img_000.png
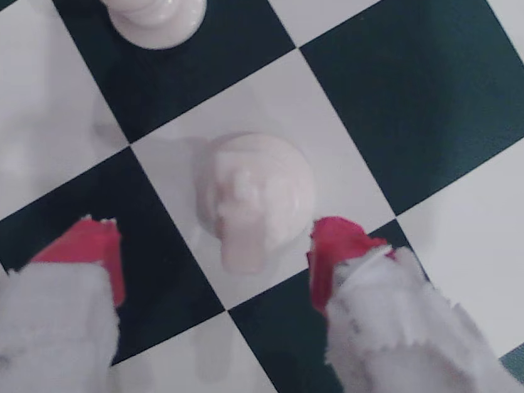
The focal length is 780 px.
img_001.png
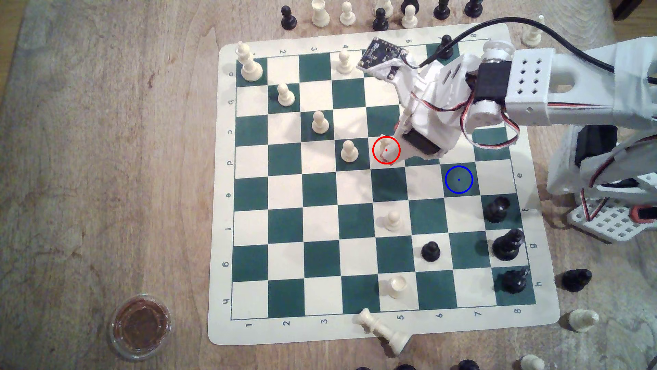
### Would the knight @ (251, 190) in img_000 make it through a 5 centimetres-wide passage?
yes

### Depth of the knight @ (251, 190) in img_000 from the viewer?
13.1 centimetres

